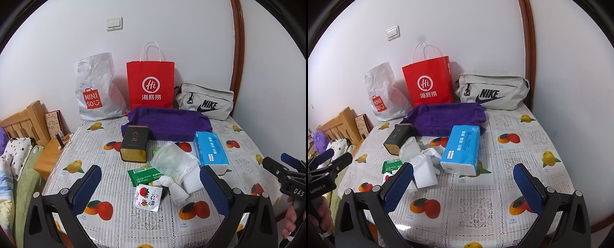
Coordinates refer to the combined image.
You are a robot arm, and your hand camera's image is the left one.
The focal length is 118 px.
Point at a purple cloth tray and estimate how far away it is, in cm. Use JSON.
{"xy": [168, 122], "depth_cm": 54.9}
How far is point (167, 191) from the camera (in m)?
0.27
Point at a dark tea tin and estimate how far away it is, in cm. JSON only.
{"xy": [135, 146], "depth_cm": 33.8}
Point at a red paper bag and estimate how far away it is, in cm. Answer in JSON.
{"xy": [151, 84], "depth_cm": 53.3}
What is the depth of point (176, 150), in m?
0.30
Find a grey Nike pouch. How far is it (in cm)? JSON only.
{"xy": [205, 101], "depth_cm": 55.7}
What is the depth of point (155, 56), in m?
0.56
